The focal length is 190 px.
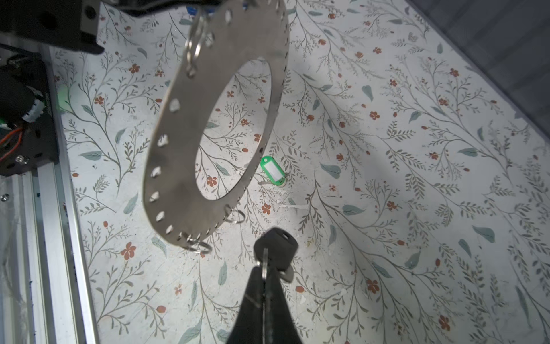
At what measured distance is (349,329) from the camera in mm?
230

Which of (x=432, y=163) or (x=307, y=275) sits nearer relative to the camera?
(x=307, y=275)

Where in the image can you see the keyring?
[178,142]

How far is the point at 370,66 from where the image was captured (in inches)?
14.27

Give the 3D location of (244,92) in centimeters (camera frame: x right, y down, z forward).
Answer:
(-3.6, -12.2, 33.5)

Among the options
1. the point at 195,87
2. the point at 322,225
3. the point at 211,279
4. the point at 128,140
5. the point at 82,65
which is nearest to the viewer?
the point at 195,87

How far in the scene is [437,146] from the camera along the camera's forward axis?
0.31 metres

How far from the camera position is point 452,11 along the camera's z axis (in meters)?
0.40

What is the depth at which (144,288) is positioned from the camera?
0.777ft

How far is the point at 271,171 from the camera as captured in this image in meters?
0.29

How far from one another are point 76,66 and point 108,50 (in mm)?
60

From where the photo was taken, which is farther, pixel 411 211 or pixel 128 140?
pixel 128 140

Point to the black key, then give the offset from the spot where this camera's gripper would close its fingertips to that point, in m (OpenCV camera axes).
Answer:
[277,247], offset (0.007, -0.011, 0.008)

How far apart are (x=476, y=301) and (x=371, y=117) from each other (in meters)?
0.27

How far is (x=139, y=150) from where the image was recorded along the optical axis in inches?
11.59

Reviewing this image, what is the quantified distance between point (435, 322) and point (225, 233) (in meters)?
0.28

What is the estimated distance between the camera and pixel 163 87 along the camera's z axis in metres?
0.33

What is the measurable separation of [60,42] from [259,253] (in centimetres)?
14.2

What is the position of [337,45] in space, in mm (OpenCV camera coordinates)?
(141, -224, 377)
